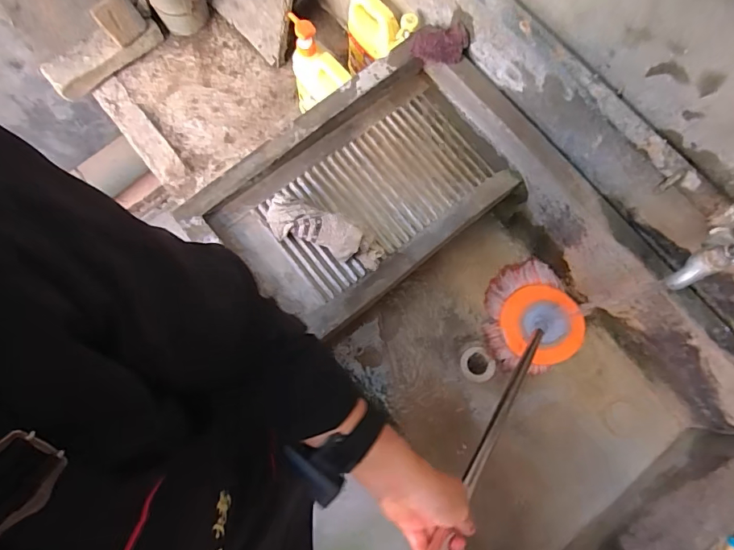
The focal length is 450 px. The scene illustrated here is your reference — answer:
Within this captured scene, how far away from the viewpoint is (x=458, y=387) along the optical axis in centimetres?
84.7

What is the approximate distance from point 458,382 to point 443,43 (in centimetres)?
58.0

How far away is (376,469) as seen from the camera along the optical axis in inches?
15.84

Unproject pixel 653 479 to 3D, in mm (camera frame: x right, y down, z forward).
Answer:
(497, 356, 794)

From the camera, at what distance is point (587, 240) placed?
731 millimetres

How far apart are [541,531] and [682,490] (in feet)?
0.781

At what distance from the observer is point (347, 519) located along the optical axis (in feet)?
4.172

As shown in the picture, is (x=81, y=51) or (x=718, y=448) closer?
(x=718, y=448)

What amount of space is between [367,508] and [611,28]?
122.9 cm

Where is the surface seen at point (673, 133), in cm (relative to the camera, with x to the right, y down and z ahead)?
(35.2, -16.3, 52.6)

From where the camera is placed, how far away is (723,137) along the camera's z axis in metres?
0.484

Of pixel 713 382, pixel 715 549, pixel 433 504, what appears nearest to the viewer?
pixel 433 504

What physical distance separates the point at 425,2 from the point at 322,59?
18.7 cm

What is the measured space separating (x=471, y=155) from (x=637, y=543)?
659 mm

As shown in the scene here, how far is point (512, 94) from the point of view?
708 mm

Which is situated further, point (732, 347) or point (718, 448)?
point (718, 448)

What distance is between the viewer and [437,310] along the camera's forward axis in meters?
0.869

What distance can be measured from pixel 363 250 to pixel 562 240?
358mm

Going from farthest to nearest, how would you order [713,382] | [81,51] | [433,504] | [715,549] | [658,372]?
[81,51], [658,372], [713,382], [715,549], [433,504]

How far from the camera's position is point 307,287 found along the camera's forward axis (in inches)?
26.74

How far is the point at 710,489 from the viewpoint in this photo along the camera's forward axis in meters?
0.684

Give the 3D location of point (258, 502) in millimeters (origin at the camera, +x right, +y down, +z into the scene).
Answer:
(-107, 224, 443)

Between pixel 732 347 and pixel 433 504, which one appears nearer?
pixel 433 504
